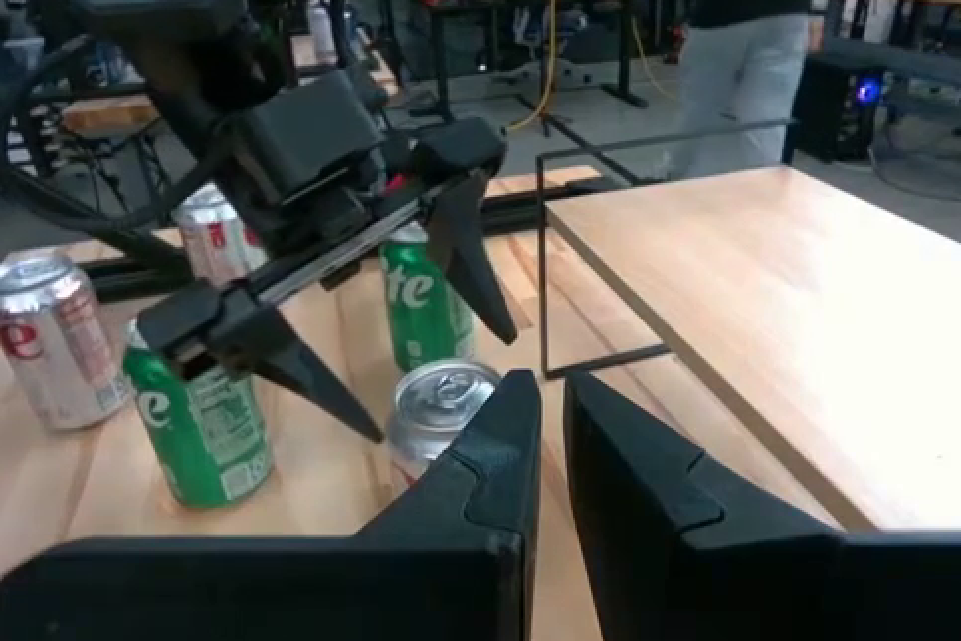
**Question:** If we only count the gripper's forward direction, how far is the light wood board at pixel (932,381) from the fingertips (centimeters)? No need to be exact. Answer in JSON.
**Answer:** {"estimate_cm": 14}

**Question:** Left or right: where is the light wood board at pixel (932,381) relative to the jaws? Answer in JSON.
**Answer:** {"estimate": "right"}

